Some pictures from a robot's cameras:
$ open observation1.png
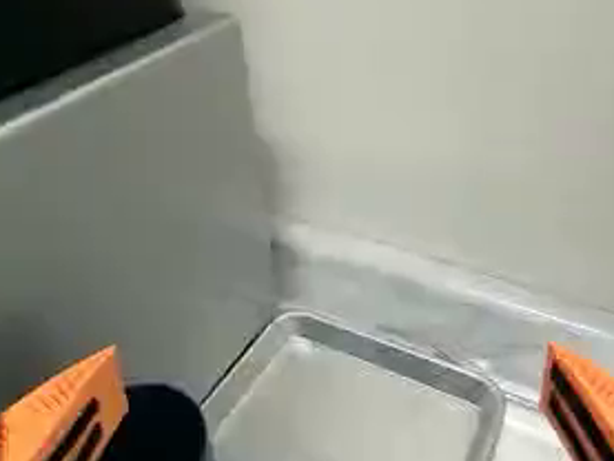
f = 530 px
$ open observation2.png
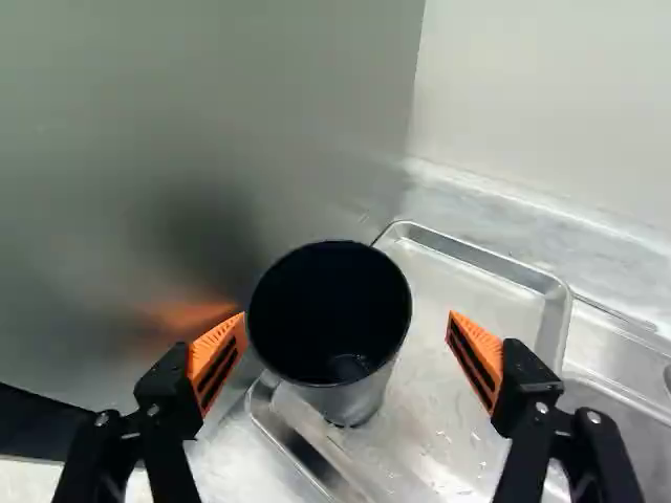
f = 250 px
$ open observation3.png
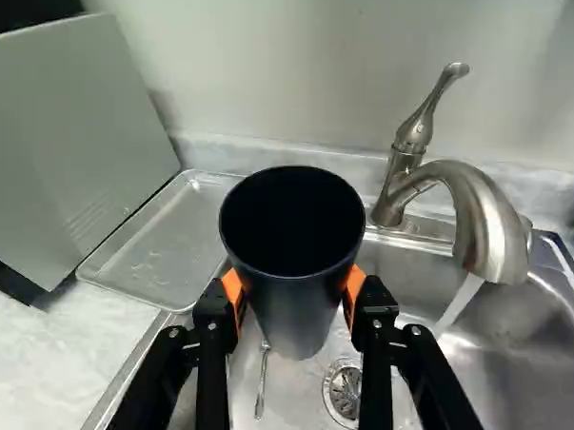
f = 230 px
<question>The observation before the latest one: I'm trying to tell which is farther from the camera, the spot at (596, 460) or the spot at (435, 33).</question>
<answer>The spot at (435, 33)</answer>
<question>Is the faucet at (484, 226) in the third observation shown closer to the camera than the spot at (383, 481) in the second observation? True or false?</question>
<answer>True</answer>
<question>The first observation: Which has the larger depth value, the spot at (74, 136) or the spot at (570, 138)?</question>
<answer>The spot at (570, 138)</answer>
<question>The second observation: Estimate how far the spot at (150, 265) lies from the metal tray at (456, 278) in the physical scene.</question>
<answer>0.333 metres</answer>
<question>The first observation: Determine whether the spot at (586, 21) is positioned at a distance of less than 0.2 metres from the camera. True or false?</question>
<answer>False</answer>
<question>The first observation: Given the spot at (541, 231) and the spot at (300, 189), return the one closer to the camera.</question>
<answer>The spot at (541, 231)</answer>
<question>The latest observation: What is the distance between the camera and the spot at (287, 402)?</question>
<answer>0.410 metres</answer>
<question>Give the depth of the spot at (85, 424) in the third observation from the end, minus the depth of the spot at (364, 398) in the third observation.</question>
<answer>0.074 metres</answer>
